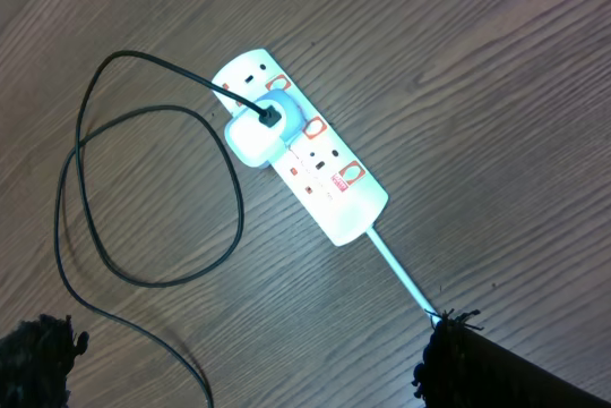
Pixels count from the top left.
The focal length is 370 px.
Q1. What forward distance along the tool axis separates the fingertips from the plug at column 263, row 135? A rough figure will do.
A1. 0.24 m

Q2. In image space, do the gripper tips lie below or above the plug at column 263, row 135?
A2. below

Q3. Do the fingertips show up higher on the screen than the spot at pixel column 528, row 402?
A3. yes

